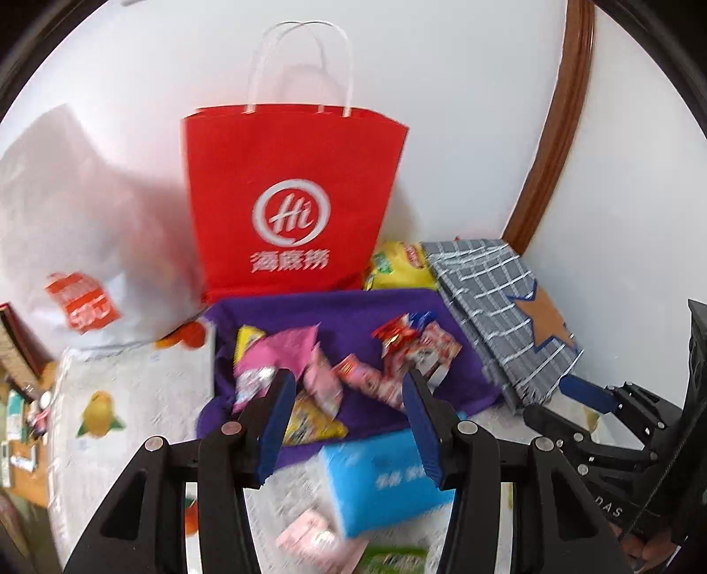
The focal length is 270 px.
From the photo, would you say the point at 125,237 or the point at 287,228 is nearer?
the point at 125,237

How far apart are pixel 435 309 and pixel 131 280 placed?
0.412 m

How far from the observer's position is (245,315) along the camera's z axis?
34.7cm

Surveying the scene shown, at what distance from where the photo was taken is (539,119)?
38.9 centimetres

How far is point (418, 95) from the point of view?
1.053 ft

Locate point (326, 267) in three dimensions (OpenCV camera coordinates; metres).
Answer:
(-0.029, -0.052, 0.354)

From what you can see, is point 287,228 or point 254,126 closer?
point 254,126

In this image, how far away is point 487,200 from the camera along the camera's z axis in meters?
0.526

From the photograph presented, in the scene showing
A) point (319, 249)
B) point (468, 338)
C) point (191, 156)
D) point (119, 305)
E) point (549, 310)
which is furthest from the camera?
point (549, 310)

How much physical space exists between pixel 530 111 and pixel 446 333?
527 millimetres

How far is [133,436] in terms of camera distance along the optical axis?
211 mm

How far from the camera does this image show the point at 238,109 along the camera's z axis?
249 mm

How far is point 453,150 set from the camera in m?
0.414

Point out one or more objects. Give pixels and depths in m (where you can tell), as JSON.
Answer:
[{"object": "small pink packet", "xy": [309, 539], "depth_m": 0.179}, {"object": "white plastic bag", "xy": [80, 247]}, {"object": "purple tray", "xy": [460, 389], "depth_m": 0.331}, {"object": "green packet", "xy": [398, 563]}]

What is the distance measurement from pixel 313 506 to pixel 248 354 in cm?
17.2

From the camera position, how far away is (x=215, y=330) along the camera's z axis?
0.990 ft

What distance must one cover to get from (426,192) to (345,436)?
0.433 m

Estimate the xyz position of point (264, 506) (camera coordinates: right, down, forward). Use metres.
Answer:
(-0.083, 0.196, 0.206)
